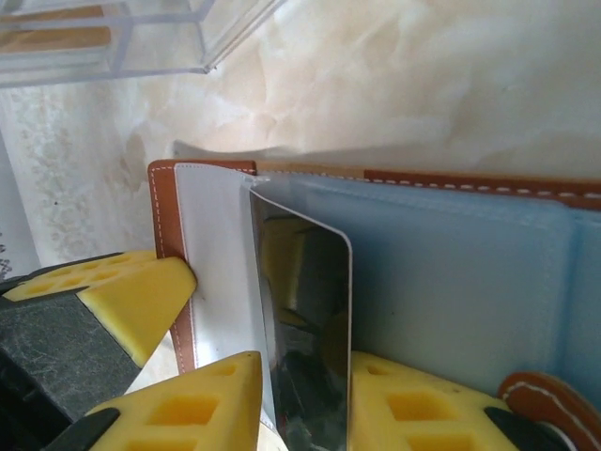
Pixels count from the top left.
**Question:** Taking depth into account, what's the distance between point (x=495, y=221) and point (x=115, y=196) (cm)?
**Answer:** 22.2

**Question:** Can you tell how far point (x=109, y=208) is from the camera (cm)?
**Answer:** 24.1

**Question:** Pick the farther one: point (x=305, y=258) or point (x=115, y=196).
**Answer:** point (x=115, y=196)

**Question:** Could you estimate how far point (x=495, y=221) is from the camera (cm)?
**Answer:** 6.3

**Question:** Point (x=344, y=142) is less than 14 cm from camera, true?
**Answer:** Yes.

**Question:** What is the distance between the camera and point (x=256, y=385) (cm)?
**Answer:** 8.8

